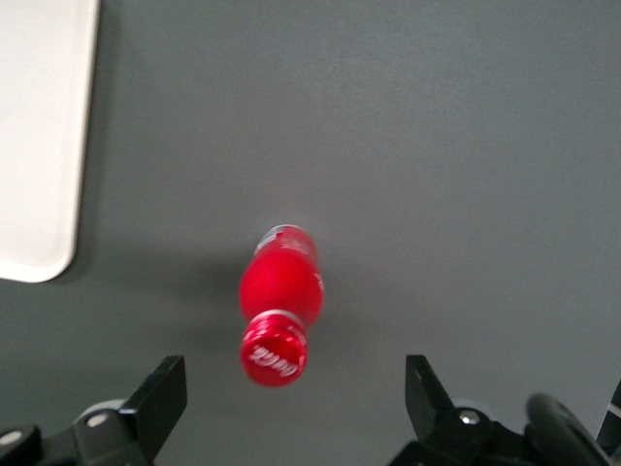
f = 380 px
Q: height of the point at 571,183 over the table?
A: 0.0 inches
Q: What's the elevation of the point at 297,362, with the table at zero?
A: 7.2 inches
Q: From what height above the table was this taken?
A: 12.7 inches
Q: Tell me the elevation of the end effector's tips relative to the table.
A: 7.1 inches
